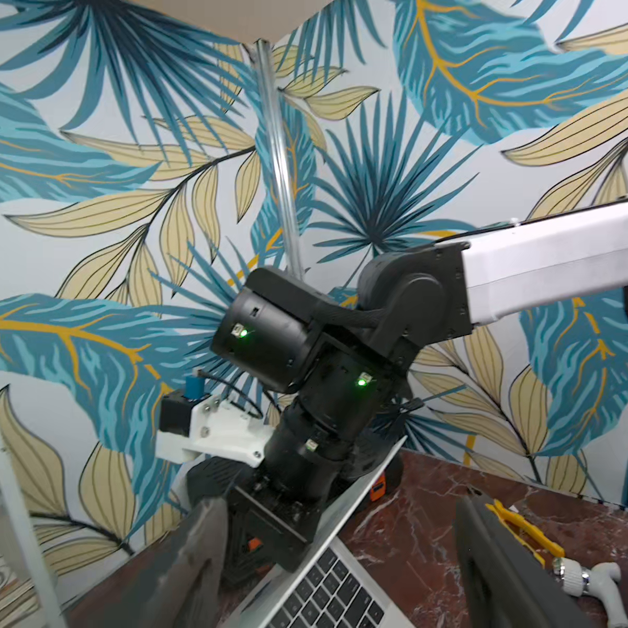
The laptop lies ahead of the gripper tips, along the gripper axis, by 164 millimeters.
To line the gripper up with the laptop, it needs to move 9 millimeters left.
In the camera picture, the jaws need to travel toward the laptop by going down.
